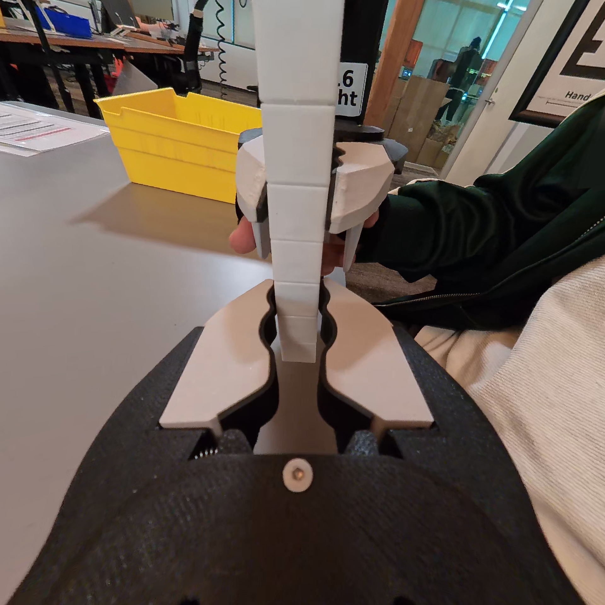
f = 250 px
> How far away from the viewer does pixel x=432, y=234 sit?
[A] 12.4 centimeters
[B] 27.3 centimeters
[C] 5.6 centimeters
[B] 27.3 centimeters
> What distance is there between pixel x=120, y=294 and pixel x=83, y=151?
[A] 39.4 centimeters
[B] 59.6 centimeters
[A] 39.4 centimeters
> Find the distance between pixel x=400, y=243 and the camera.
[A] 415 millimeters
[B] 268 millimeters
[B] 268 millimeters
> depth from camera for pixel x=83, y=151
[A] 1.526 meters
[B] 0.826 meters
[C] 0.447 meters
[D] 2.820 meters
[C] 0.447 meters
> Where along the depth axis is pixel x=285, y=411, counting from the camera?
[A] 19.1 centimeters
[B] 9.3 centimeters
[A] 19.1 centimeters
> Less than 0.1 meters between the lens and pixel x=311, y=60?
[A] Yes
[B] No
[A] Yes
